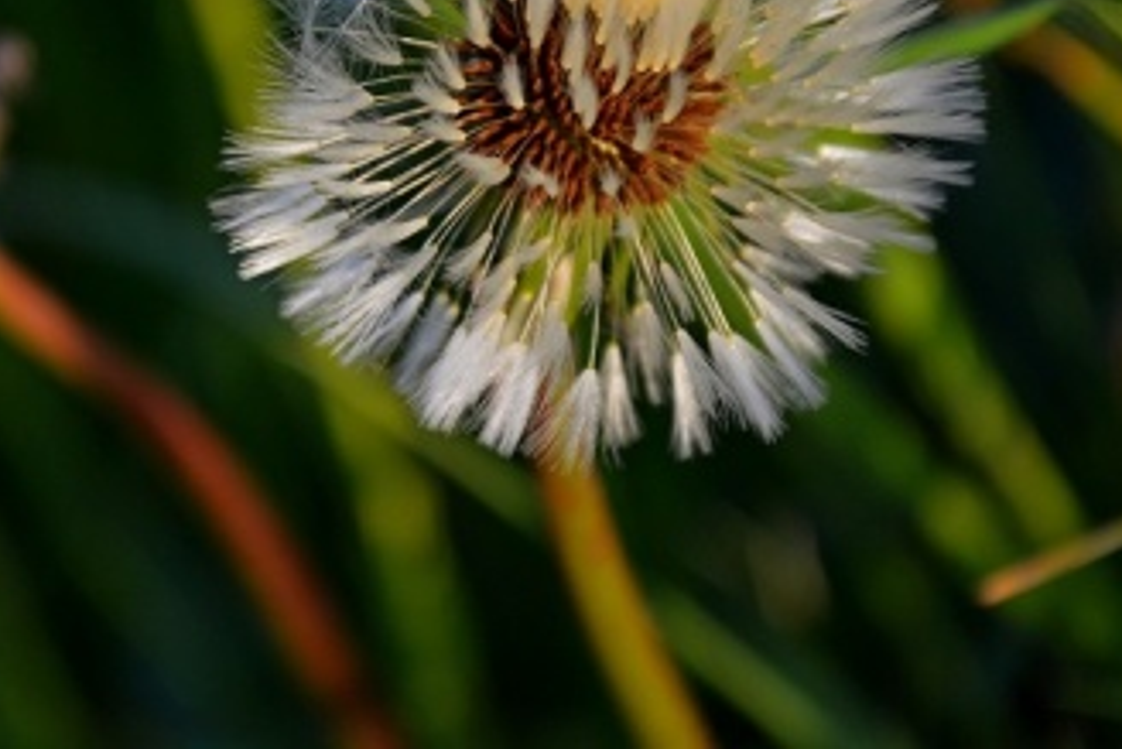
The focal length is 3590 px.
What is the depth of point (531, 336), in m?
0.169
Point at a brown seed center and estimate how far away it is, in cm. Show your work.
Pixel: (559, 131)
Edges: (460, 90), (706, 145)
Apparent size = √((706 − 460)² + (145 − 90)²) = 252 px
True size ≈ 1.2 cm
Distance = focal length × true size / apparent size = 3590 × 1.2 / 252 = 17.1 cm
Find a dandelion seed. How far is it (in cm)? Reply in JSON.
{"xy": [600, 90], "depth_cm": 16.9}
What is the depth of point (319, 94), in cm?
17.1
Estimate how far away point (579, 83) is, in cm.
16.7
